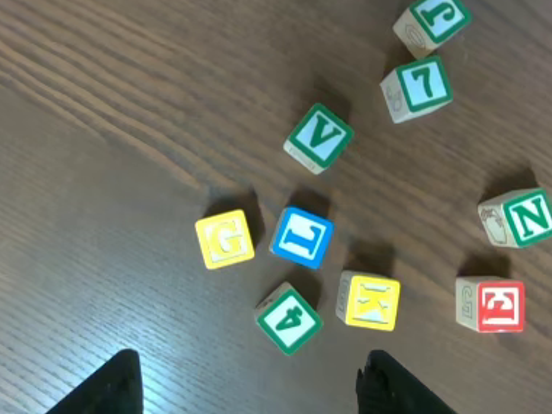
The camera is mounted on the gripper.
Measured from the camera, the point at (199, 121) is 31.3 cm away.
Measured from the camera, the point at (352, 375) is 31.5 cm away.
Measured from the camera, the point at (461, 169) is 32.7 cm away.
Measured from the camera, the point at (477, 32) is 33.1 cm away.
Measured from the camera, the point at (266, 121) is 31.7 cm away.
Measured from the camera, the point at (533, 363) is 32.6 cm away.
